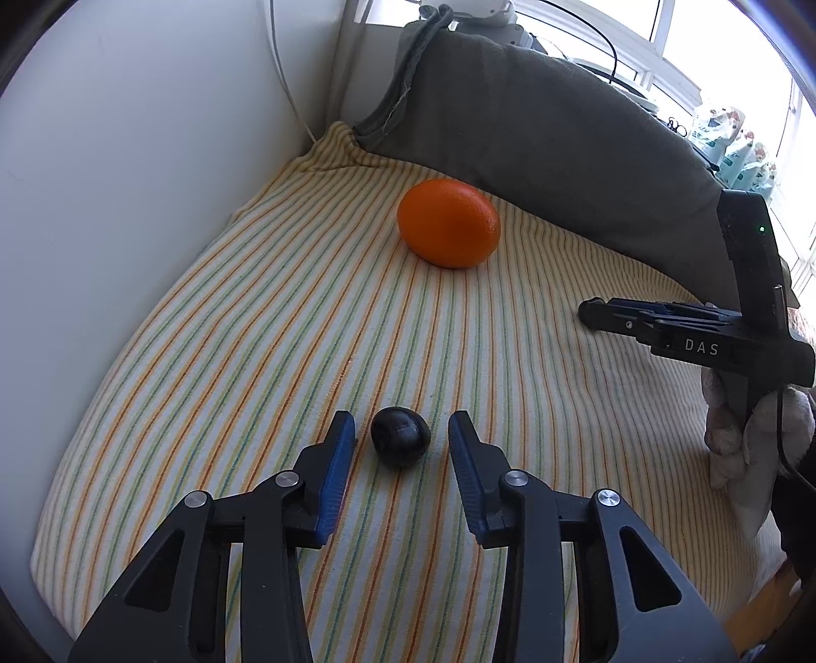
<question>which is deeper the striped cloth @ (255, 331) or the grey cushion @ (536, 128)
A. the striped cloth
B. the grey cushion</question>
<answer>B</answer>
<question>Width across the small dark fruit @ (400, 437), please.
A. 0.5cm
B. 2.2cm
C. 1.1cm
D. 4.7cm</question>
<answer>B</answer>
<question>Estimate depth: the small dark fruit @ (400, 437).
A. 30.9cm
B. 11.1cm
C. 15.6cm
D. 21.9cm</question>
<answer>B</answer>
